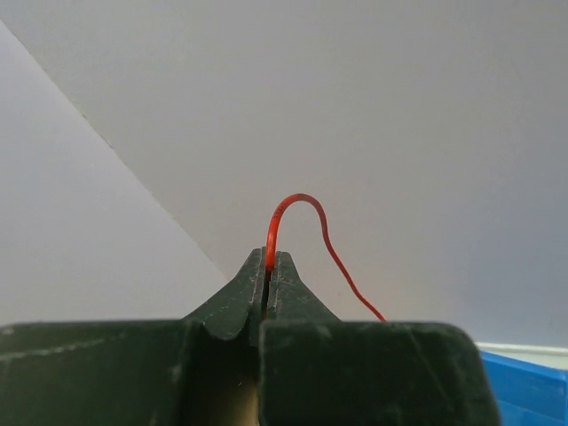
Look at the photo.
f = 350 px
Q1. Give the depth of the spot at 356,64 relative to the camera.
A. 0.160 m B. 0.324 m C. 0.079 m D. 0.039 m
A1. B

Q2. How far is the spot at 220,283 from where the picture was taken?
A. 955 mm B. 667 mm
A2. B

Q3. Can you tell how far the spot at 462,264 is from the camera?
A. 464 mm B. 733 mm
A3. A

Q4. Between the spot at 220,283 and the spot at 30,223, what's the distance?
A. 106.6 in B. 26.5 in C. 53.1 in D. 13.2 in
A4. D

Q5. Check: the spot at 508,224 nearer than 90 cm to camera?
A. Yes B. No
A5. A

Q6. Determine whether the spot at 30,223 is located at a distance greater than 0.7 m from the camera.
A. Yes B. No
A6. B

